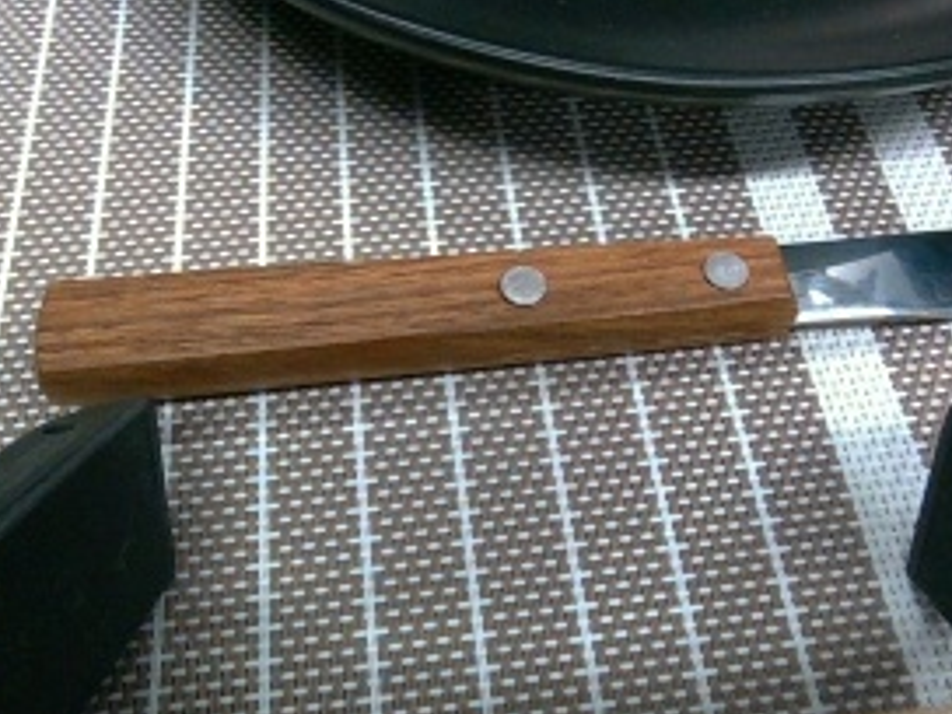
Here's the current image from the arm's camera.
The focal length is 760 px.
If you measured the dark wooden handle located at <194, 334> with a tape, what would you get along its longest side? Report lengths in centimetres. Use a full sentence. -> The longest measurement of the dark wooden handle located at <194, 334> is around 9.7cm.
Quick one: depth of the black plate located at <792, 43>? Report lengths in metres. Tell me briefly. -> The depth of the black plate located at <792, 43> is 0.107m.
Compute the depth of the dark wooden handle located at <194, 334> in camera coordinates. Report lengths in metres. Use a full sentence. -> The range from the camera to the dark wooden handle located at <194, 334> is 0.095m.
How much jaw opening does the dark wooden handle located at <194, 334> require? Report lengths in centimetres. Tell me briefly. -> The dark wooden handle located at <194, 334> is roughly 1.5cm across.
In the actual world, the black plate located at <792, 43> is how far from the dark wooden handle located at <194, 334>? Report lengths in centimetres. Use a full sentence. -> Measured in 3D, the distance from the black plate located at <792, 43> to the dark wooden handle located at <194, 334> is 9.2cm.
